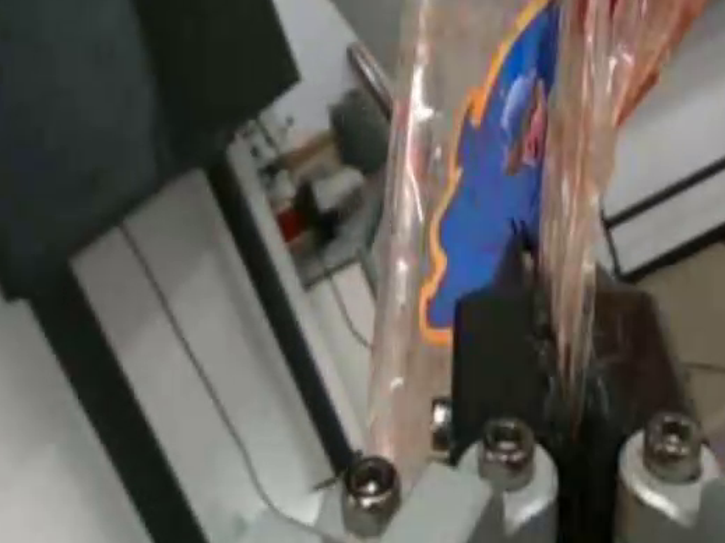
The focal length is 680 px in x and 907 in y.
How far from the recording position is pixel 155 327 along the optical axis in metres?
1.167

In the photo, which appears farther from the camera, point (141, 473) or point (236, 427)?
point (236, 427)

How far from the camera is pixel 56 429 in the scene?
904 millimetres

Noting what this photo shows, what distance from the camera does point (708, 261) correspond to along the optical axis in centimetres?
270.0

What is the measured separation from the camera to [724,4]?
2.529m

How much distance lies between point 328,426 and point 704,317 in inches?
65.07

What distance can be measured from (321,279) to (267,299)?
1.343ft

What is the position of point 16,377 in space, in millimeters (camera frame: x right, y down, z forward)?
(-397, 93, 873)

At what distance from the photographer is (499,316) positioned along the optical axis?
11.3 centimetres

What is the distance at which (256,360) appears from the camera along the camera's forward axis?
4.673ft

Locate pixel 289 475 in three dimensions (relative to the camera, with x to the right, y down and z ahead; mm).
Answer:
(-136, 302, 1384)

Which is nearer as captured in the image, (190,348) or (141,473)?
(141,473)

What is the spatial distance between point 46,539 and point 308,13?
2202mm

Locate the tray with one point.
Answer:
[565, 53]

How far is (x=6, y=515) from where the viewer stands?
0.820m

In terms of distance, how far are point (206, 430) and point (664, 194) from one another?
2.256 m

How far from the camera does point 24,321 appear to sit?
0.904 metres
